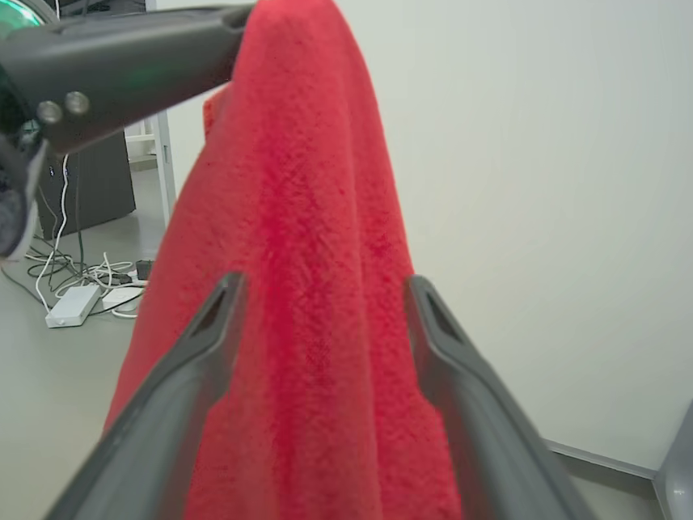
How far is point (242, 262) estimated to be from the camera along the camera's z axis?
0.334ft

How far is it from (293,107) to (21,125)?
6.0cm

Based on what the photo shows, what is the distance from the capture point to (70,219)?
169.6cm

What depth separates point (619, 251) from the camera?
545 mm

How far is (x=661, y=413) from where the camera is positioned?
1.954 feet

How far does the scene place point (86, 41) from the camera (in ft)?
0.26

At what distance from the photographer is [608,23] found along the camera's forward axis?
1.530ft

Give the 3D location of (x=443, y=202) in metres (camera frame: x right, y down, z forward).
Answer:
(0.147, -0.088, 0.613)

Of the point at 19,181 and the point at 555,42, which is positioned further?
the point at 555,42

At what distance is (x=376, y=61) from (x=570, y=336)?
0.50 meters

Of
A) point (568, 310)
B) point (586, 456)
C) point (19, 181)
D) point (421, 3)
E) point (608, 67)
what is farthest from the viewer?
point (586, 456)

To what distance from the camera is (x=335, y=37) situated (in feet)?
0.33

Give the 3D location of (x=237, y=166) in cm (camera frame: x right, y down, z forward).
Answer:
(-2.8, -2.3, 9.9)

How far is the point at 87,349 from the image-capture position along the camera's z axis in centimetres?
97.4

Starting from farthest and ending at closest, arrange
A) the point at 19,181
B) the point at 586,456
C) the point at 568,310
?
the point at 586,456 → the point at 568,310 → the point at 19,181

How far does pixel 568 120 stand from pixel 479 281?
0.840 feet

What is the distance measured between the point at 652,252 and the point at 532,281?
0.15m

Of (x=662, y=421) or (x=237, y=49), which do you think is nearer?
(x=237, y=49)

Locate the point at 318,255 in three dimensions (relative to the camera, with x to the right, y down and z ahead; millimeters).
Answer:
(-8, -1, 103)

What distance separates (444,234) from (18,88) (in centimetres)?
59.6

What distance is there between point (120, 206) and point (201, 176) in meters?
2.31

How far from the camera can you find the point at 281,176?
0.331 feet

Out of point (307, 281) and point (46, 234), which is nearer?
point (307, 281)
